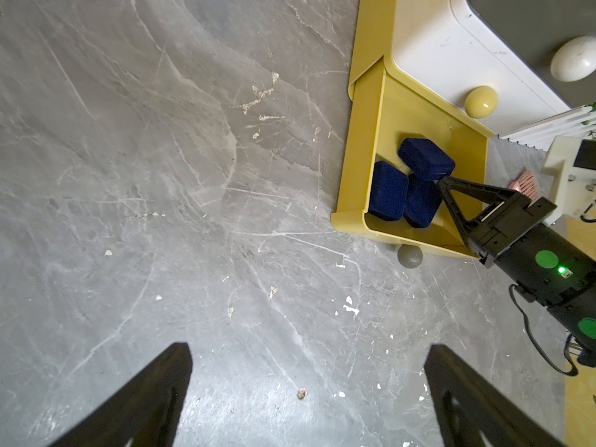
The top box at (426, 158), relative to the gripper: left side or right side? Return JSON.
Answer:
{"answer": "right"}
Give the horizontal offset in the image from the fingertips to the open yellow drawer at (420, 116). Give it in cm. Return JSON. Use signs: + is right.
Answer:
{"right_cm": 16.9}
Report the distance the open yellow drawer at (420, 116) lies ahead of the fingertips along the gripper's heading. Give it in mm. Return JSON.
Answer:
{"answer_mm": 323}
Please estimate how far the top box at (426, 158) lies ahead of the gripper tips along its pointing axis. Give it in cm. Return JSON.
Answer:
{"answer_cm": 24.2}
